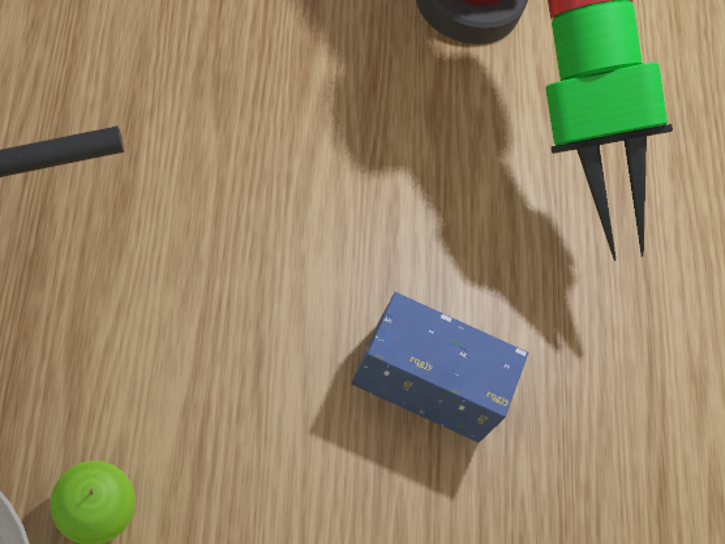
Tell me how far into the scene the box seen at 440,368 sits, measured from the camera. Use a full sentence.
From the look of it, the box seen at 440,368 is 0.870 m from the camera.
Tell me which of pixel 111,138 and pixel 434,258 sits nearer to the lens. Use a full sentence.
Comparing pixel 111,138 and pixel 434,258, the smaller distance from the camera belongs to pixel 111,138.
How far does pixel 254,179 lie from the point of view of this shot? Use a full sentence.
From where the picture was taken, pixel 254,179 is about 1.003 m away.
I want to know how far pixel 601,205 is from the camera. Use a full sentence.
The depth at pixel 601,205 is 0.916 m.
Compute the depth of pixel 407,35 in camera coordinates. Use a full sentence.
From the lens, pixel 407,35 is about 1.115 m away.
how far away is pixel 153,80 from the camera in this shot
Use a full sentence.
The distance between the lens and pixel 153,80 is 1.029 m.
